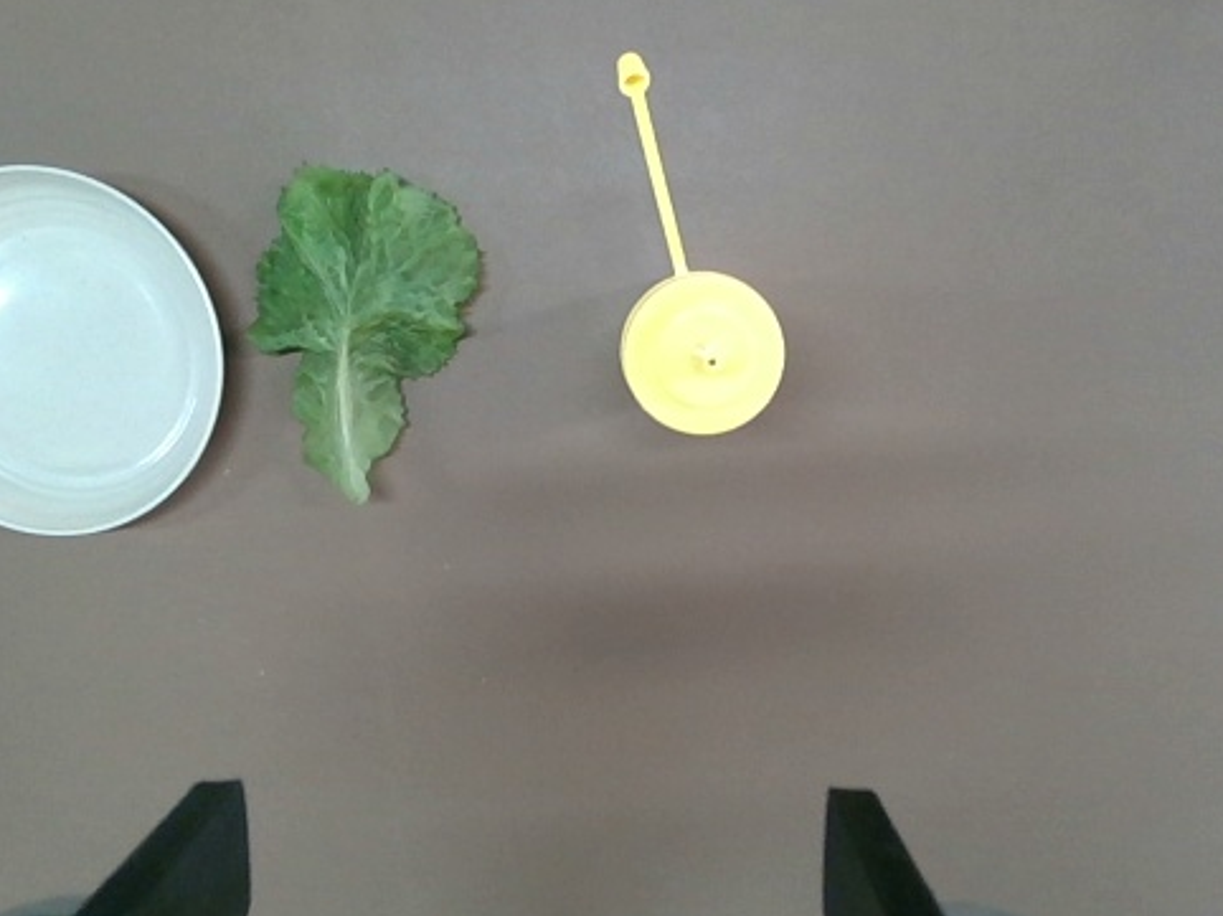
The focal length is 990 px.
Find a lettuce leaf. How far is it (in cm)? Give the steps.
Position in the image: (369, 275)
Edges: (294, 404), (415, 187)
Size in pixels = √((415 − 294)² + (404 − 187)²) = 248 px
Actual size ≈ 13.4 cm
Distance = focal length × actual size ÷ size in pixels = 990 × 13.4 ÷ 248 = 53.5 cm
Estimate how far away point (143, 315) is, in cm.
53.8
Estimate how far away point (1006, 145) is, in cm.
51.2
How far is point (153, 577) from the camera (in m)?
0.568
